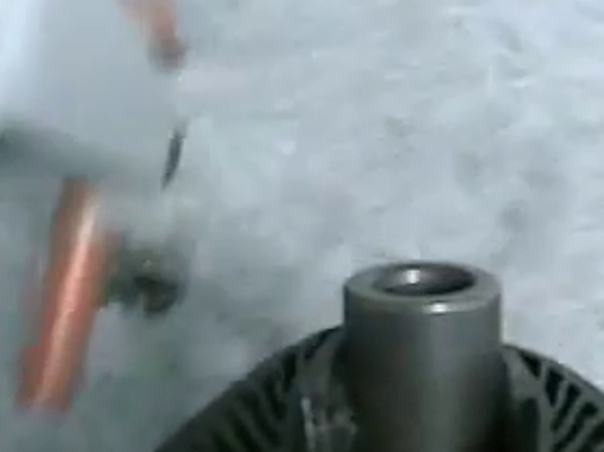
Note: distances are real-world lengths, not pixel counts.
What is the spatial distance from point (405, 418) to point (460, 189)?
15.8 cm

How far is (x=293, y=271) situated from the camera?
233 mm

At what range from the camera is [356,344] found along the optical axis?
0.106 m

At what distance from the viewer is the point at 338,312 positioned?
0.741 ft

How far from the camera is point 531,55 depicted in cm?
29.7

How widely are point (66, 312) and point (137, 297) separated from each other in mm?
63

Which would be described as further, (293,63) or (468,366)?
(293,63)

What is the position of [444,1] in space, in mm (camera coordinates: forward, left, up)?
(312, -46, 73)

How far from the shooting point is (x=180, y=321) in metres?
0.221

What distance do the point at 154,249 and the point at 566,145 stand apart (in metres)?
0.117

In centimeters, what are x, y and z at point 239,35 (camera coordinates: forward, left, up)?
(28.9, 1.8, 5.5)

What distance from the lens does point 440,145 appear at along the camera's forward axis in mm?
266

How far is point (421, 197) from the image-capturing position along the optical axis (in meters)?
0.252

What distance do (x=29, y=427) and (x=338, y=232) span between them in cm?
8.0

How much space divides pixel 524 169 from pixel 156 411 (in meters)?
0.117

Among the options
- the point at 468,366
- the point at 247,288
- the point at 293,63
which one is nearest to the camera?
the point at 468,366

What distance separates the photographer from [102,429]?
204 millimetres

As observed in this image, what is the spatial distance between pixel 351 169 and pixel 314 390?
15.2 cm

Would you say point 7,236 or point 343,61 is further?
point 343,61

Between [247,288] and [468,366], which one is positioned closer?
[468,366]

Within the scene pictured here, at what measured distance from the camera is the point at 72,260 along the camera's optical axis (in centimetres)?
16.1

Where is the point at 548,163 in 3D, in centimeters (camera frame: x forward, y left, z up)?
(26.5, -6.8, 1.7)

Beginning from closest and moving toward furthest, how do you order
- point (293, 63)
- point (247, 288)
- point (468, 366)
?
point (468, 366)
point (247, 288)
point (293, 63)
